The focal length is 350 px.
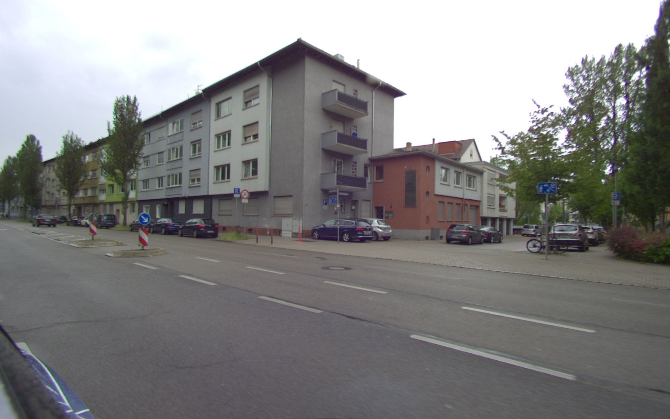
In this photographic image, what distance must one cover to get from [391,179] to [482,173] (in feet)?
47.1

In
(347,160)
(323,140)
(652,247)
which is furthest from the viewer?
(347,160)

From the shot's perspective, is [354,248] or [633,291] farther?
[354,248]

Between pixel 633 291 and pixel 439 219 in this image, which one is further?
pixel 439 219

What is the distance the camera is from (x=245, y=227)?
2934 centimetres

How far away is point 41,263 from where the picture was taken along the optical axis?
10.2 metres

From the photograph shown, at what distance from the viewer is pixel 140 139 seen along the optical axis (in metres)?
39.7

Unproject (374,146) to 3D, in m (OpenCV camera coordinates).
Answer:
(3.97, -5.31, 30.70)

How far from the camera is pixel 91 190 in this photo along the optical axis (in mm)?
59151

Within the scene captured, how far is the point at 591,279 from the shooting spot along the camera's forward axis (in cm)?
934

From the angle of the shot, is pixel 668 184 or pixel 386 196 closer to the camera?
pixel 668 184

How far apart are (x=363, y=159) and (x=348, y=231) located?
32.1 ft

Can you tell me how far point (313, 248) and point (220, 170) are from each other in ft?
57.9

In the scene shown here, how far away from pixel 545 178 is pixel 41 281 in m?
18.7

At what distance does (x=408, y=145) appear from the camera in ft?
187

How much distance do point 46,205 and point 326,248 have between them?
87.7 meters

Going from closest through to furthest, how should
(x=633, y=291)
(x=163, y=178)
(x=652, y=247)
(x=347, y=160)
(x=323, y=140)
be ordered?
(x=633, y=291)
(x=652, y=247)
(x=323, y=140)
(x=347, y=160)
(x=163, y=178)

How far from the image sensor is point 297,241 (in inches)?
870

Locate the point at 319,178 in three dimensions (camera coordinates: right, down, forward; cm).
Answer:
(-77, -212, 2563)

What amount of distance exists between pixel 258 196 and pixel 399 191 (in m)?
11.6

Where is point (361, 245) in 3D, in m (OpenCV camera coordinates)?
(1.81, 2.04, 19.81)

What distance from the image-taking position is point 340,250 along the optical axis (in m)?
17.1

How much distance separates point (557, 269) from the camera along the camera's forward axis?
11.4m
